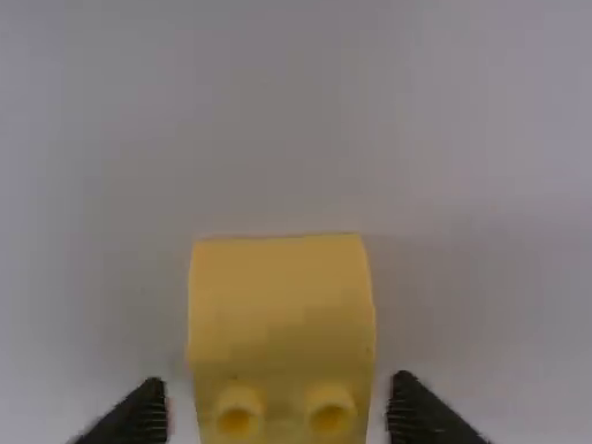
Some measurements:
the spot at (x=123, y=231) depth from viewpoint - 9 cm
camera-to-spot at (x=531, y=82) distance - 8 cm
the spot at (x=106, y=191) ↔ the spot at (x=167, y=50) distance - 3 cm
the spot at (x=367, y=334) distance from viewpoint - 8 cm
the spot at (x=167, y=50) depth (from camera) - 7 cm
